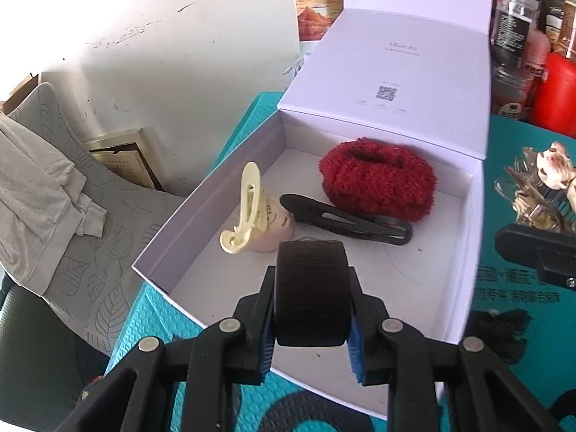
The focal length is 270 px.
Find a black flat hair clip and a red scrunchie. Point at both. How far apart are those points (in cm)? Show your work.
Black flat hair clip: pixel (346, 220), depth ~ 27.1 cm
Red scrunchie: pixel (377, 180), depth ~ 25.0 cm
Gap in the image plane ~ 4.7 cm
Depth gap = 27.1 - 25.0 = 2.1 cm
Total distance = sqrt(gap in the image plane**2 + depth gap**2) = sqrt(4.7**2 + 2.1**2) = 5.1 cm
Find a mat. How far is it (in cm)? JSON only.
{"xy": [532, 136], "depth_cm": 30.3}
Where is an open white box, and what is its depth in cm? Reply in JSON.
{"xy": [470, 251], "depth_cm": 20.1}
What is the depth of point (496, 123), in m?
0.326
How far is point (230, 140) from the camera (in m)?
0.405
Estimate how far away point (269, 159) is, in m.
0.347
